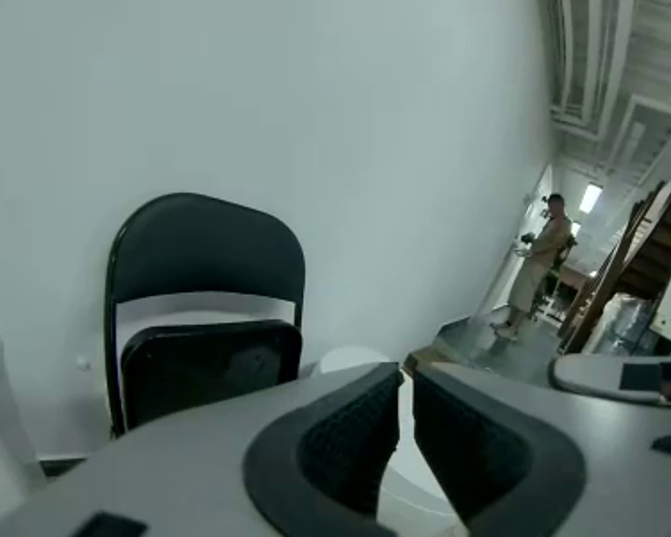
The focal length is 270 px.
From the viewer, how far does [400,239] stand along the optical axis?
112.5 cm

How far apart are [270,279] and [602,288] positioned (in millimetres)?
4013

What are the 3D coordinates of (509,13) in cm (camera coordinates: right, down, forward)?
(74.9, -121.4, 74.6)

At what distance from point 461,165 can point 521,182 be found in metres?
1.361

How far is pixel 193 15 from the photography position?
356mm

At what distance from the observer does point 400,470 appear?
25.11 inches

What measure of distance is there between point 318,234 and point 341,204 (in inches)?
4.63

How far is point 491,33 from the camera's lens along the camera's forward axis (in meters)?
0.767

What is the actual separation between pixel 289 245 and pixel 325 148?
0.273 metres

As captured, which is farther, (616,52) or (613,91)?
(613,91)

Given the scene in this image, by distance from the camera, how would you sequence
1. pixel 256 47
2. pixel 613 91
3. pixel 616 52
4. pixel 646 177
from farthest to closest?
1. pixel 646 177
2. pixel 613 91
3. pixel 616 52
4. pixel 256 47

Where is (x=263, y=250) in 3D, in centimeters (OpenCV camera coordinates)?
(-17.9, -4.2, 68.1)

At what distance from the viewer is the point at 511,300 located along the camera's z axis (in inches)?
117.45

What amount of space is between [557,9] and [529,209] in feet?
7.039

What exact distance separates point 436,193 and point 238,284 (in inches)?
35.85

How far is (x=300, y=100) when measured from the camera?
1.872 ft

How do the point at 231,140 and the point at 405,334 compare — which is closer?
the point at 231,140

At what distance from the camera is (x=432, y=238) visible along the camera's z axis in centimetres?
131.3

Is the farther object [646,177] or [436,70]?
[646,177]

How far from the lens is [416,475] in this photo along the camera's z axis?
2.084 feet

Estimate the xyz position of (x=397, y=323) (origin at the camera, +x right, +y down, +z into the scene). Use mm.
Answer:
(344, 326, 1527)

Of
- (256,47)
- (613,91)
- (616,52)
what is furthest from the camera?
(613,91)

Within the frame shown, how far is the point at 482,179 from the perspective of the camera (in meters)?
1.376
